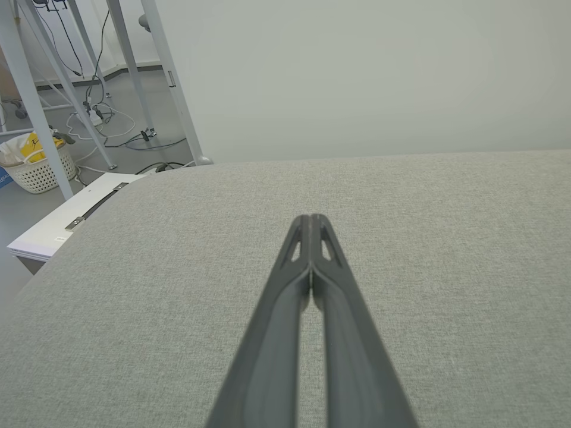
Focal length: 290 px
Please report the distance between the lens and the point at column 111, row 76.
about 265 centimetres
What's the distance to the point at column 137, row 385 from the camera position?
about 23 centimetres
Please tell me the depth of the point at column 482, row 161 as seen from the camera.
about 41 centimetres
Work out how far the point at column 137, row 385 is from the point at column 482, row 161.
about 49 centimetres
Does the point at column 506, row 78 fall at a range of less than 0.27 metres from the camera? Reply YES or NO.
NO
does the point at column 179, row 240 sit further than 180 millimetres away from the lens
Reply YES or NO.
YES
